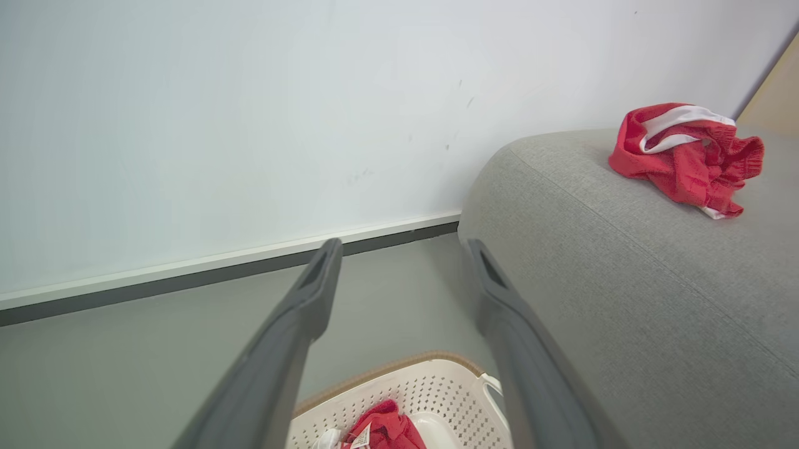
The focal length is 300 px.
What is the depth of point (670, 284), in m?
0.319
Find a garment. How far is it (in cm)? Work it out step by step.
Position in the image: (681, 150)
Opposite edges: (669, 197), (708, 110)
Size in pixels = sqrt((708 - 669)^2 + (197 - 110)^2) = 95 px
Real size ≈ 11.4 cm
Distance = focal length * real size / size in pixels = 300 * 11.4 / 95 = 36.0 cm
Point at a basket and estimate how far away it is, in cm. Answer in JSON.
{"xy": [437, 385], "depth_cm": 42.7}
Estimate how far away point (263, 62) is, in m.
0.405
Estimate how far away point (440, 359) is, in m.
0.398
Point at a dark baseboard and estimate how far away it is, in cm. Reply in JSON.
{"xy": [70, 304], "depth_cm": 48.3}
